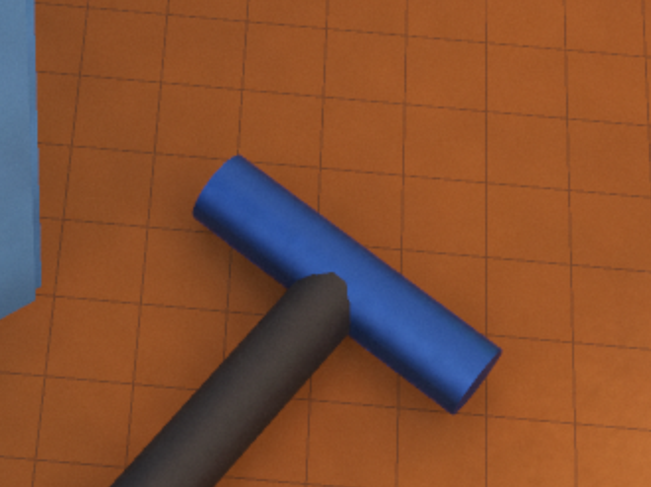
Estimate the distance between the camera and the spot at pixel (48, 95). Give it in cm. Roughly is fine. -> 69
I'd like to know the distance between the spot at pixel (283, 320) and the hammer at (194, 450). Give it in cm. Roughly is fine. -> 5
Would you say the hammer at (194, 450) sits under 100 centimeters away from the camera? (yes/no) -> Yes.
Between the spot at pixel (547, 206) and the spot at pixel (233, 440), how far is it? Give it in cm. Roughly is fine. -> 15
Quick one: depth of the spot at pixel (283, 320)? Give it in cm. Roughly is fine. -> 64
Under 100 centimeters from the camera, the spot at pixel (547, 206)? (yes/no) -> Yes.
